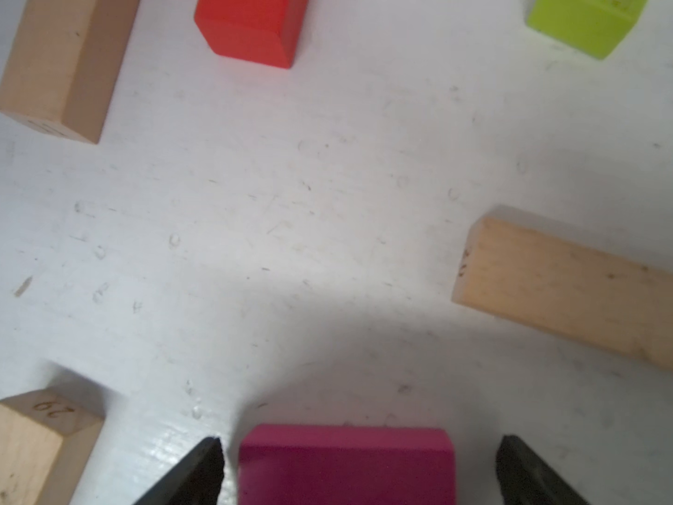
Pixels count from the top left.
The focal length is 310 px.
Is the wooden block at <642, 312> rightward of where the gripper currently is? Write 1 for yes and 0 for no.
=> 1
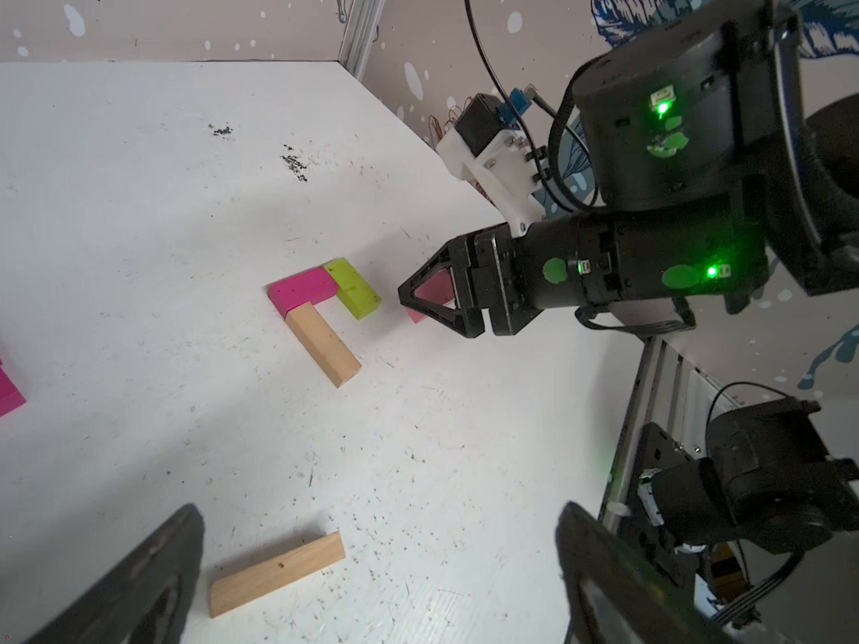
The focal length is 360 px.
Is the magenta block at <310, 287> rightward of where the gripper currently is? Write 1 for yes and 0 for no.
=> 0
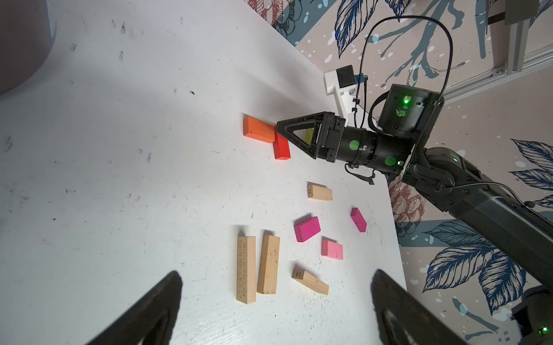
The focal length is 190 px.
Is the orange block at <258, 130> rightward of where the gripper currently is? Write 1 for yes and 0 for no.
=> 0
